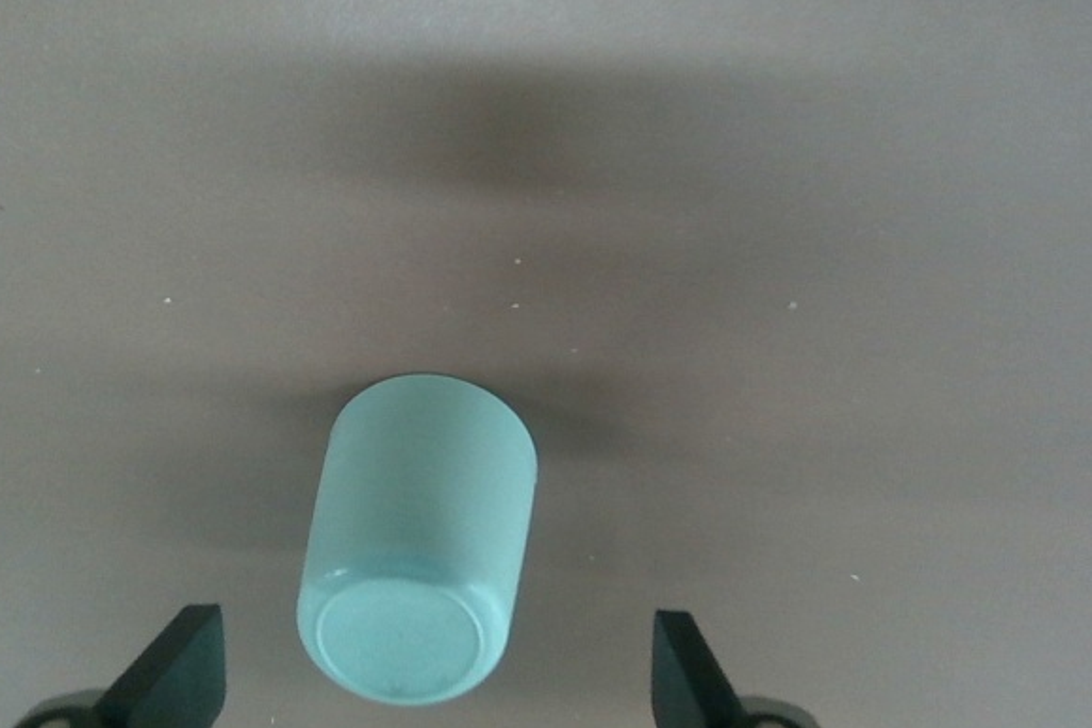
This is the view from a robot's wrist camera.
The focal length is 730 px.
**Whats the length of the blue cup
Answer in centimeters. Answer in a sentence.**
That's around 10.1cm.

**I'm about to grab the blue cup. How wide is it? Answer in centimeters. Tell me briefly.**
About 6.1cm, judging by the image.

